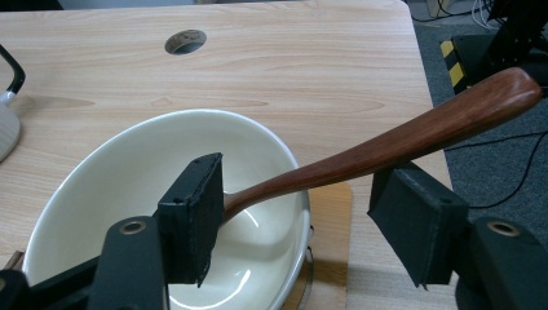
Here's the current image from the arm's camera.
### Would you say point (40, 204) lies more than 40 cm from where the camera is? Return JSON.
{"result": false}

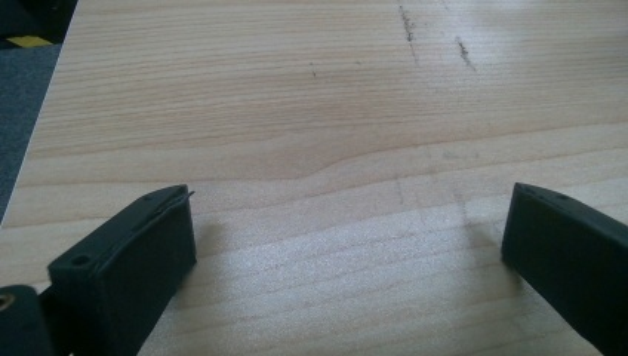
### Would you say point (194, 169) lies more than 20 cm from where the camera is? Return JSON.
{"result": false}

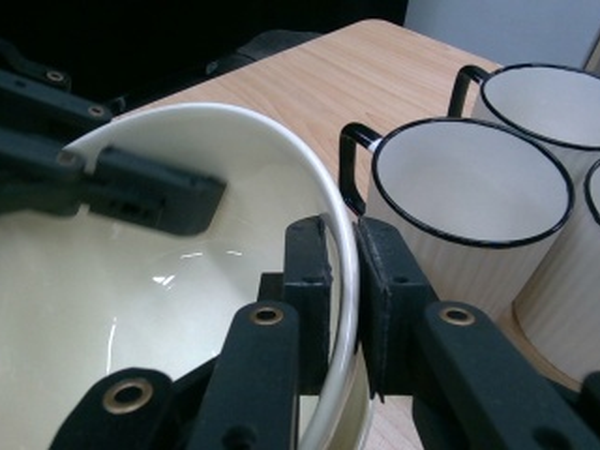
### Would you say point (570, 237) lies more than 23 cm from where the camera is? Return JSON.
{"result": false}

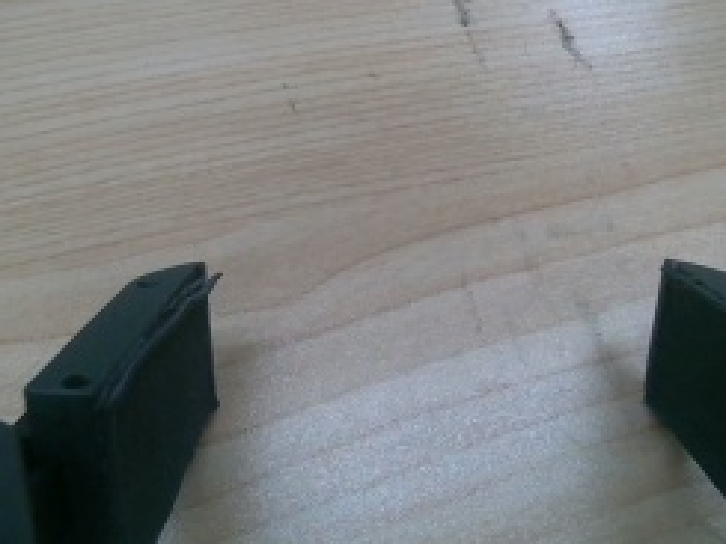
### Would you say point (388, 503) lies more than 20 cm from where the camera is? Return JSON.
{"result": false}

